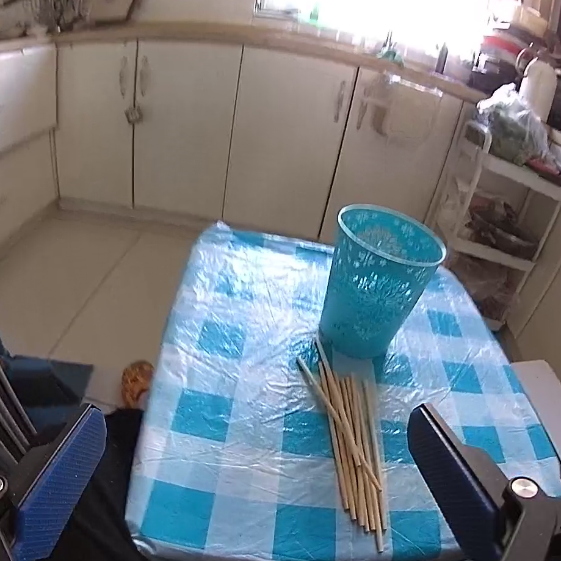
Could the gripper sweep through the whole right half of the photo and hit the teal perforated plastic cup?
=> yes
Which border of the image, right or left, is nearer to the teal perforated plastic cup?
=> right
